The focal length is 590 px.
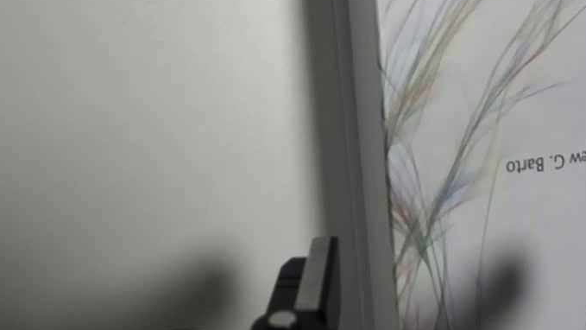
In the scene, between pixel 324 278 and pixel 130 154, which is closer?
pixel 324 278

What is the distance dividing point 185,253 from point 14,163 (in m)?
0.055

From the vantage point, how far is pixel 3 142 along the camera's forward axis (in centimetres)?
18.4

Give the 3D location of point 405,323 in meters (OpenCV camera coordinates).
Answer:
(0.035, 0.049, 0.177)

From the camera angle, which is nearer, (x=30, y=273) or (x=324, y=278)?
(x=324, y=278)

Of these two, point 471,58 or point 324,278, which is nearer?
point 324,278

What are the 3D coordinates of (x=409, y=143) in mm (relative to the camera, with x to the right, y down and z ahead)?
(35, -6, 172)

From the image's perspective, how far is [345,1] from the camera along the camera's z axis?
0.199 m

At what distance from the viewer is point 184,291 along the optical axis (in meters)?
0.198

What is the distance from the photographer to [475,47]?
6.84 inches

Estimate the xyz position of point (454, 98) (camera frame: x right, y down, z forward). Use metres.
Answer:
(0.049, -0.020, 0.174)

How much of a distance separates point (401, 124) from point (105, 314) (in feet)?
0.358

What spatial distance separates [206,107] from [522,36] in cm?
10.2

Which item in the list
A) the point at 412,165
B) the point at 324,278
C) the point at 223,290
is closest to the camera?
the point at 324,278

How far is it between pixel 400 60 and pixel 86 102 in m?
0.094

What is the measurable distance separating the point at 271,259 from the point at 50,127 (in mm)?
78

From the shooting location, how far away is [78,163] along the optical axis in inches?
7.43

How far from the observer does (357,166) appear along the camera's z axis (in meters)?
0.204

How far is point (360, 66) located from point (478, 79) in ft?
0.123

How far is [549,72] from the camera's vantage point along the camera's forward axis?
0.181 metres

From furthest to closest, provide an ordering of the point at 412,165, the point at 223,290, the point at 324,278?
1. the point at 223,290
2. the point at 412,165
3. the point at 324,278

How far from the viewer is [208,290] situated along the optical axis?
0.656 ft

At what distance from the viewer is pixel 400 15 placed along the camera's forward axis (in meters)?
0.167
